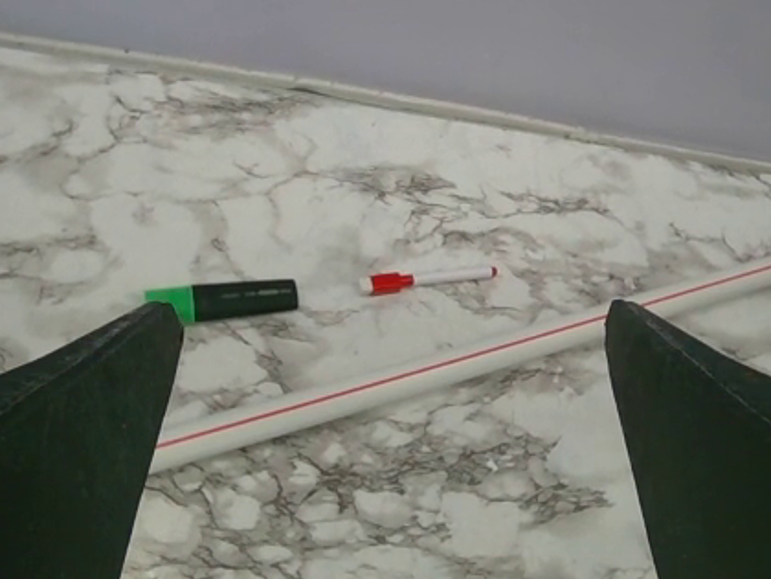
Left or right of the claw is the striped pipe at (566,331)?
(A) right (B) left
(A) right

Would the red-capped pen at (428,280) remain out ahead of the end effector after it moves 20 inches forward?
(A) Yes (B) No
(B) No

What's the camera's distance to the green-black marker at (219,298)?
(A) 19.8 inches (B) 37.0 inches (C) 10.6 inches (D) 69.0 inches
(A) 19.8 inches

Going 3.8 inches along the direction the fingers point: short of the striped pipe at (566,331) still?
(A) Yes (B) No
(A) Yes

How far is the green-black marker at (219,298) displaced sideways from the gripper fingers?
(A) left: 5.4 inches (B) right: 5.4 inches
(A) left: 5.4 inches

